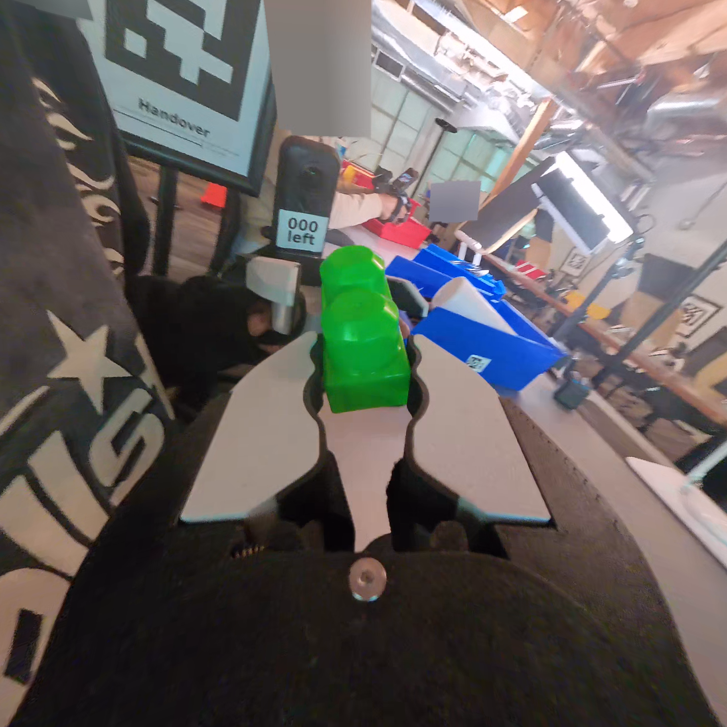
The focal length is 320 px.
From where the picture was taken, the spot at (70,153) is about 20.9cm away.
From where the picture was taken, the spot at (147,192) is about 263.1cm away.
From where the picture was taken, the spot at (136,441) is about 21.0cm away.
